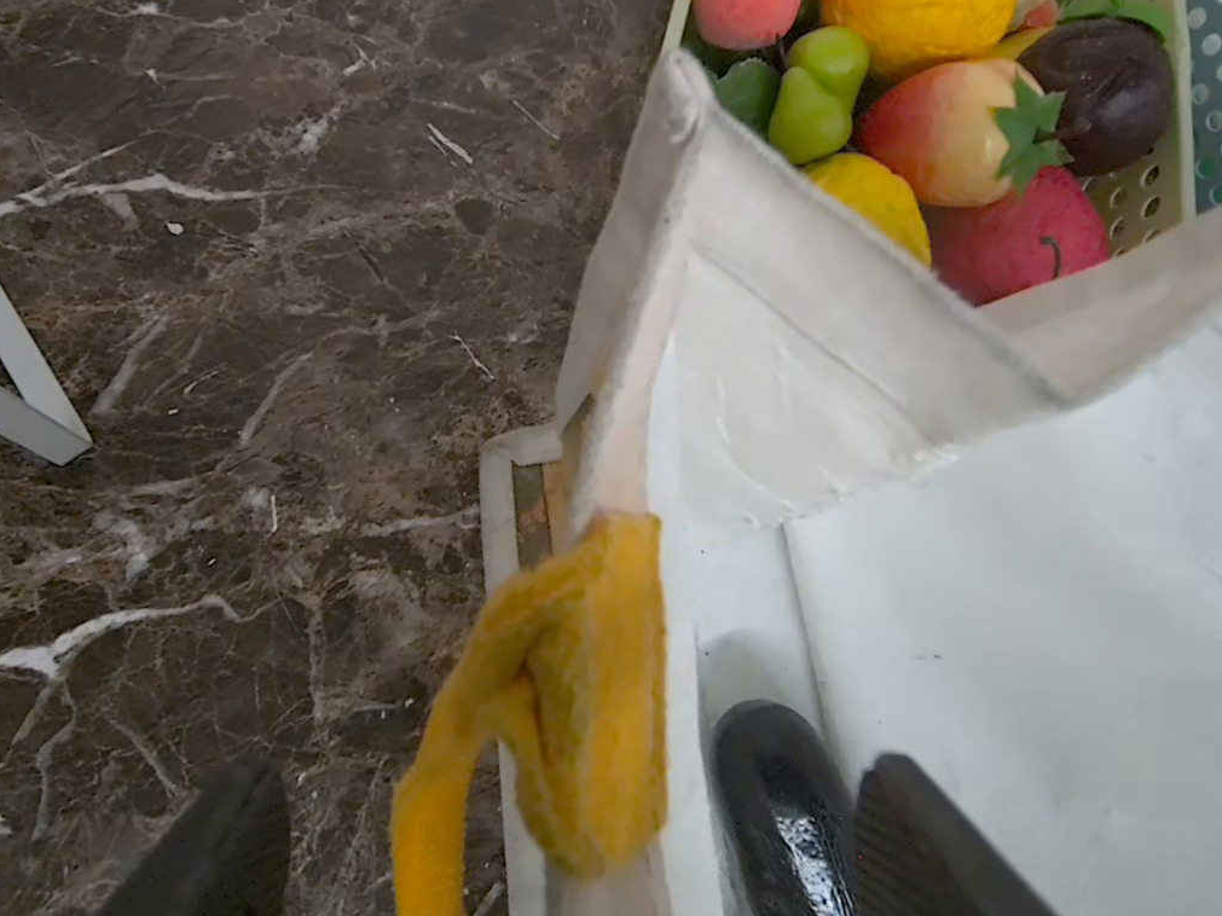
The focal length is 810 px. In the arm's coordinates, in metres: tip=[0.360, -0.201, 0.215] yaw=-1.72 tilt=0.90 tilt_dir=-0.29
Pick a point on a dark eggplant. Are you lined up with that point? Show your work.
Dark eggplant: at (786, 876)
Spot straight below the gripper: (559, 818)
Offset right in the picture ≈ 0.101 m
Offset up in the picture ≈ -0.029 m
Picture right, in the arm's axes = (cos(yaw), sin(yaw)) = (cos(-1.72), sin(-1.72)) = (-0.149, -0.989)
Picture up, in the arm's axes = (-sin(yaw), cos(yaw)) = (0.989, -0.149)
Move = offset right · picture right + offset up · picture up = 0.101 · (-0.149, -0.989) + (-0.029) · (0.989, -0.149) = (-0.044, -0.096) m
Goal = tip + move = (0.360, -0.201) + (-0.044, -0.096) = (0.316, -0.297) m
Length of the move = √((-0.044)² + (-0.096)²) = 0.106 m
Lined up (within 0.02 m)? 0.106 ≥ 0.02, so no
